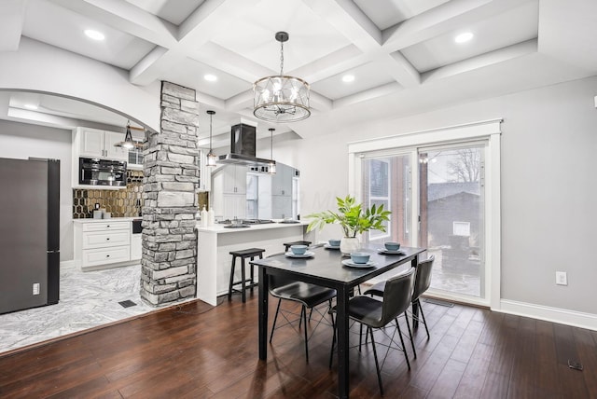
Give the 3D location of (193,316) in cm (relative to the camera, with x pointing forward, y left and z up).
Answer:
(325, 116, -129)

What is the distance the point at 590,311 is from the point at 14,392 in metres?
4.85

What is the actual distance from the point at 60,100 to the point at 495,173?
5932mm

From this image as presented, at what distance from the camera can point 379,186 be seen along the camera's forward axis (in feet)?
14.7

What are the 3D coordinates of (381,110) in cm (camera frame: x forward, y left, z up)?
(411, -115, 124)

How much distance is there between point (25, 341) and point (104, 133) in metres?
3.98

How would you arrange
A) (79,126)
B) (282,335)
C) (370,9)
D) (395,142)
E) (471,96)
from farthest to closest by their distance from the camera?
1. (79,126)
2. (395,142)
3. (471,96)
4. (282,335)
5. (370,9)

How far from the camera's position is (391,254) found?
2.78m

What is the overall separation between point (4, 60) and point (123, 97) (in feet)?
3.13

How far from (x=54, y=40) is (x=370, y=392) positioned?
394cm

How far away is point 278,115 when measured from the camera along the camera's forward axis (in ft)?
9.00

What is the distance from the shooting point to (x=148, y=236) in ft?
11.8

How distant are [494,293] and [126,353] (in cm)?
381

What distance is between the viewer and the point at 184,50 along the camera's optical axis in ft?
8.89

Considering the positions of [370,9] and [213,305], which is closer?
[370,9]

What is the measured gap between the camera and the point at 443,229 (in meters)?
3.92

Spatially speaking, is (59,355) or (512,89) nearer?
(59,355)

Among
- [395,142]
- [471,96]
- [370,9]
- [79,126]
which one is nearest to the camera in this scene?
[370,9]

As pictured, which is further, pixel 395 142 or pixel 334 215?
pixel 395 142

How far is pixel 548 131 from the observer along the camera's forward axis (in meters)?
3.10

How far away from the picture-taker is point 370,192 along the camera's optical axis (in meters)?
4.57

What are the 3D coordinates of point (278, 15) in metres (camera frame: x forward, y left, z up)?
(2.39, 0.16, 1.49)

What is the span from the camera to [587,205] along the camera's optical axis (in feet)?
9.54
